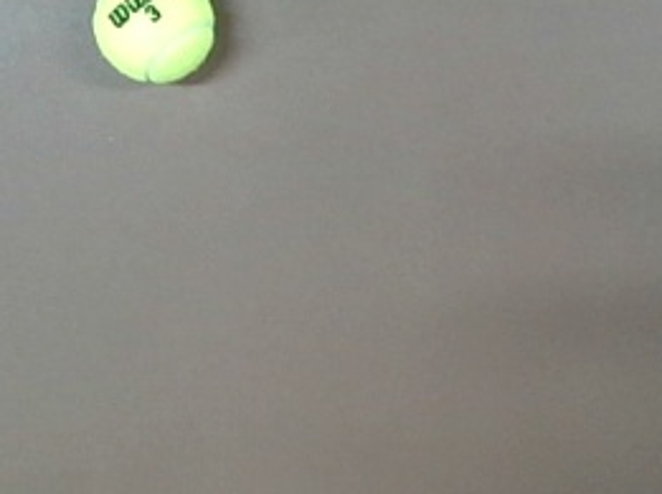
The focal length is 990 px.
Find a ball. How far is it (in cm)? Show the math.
Location: (153, 13)
Edges: (95, 22), (214, 22)
Size in pixels = 214 − 95 = 119 px
True size ≈ 6.7 cm
Depth = focal length × true size ÷ size in pixels = 990 × 6.7 ÷ 119 = 55.7 cm
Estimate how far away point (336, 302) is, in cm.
64.0
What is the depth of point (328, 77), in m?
0.61
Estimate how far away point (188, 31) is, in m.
0.56
